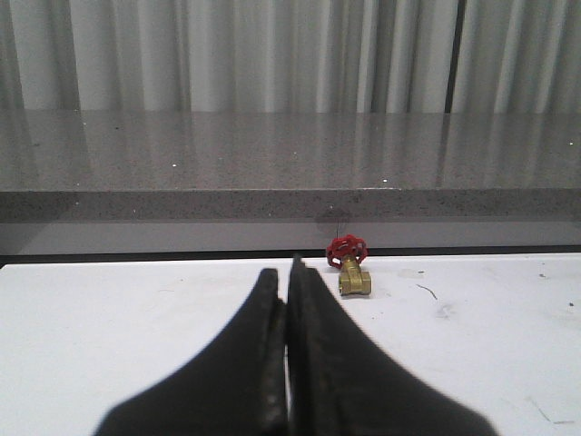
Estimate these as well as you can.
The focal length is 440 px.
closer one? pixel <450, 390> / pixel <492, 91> For pixel <450, 390> versus pixel <492, 91>, closer to the camera is pixel <450, 390>.
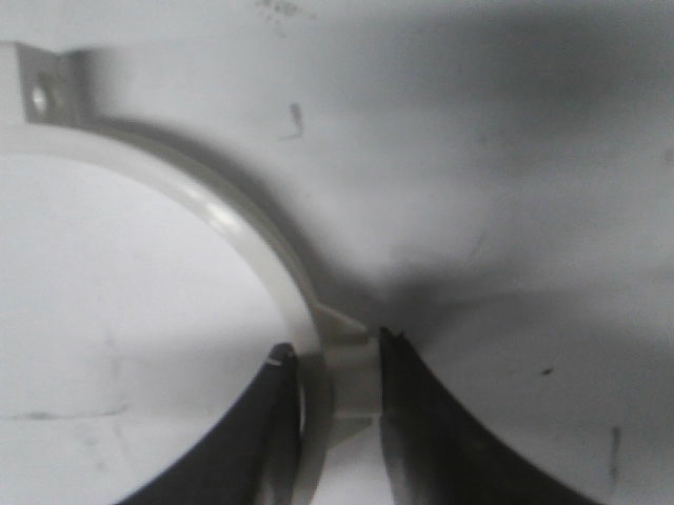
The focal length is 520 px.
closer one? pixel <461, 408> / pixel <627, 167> For pixel <461, 408> versus pixel <627, 167>, closer to the camera is pixel <461, 408>.
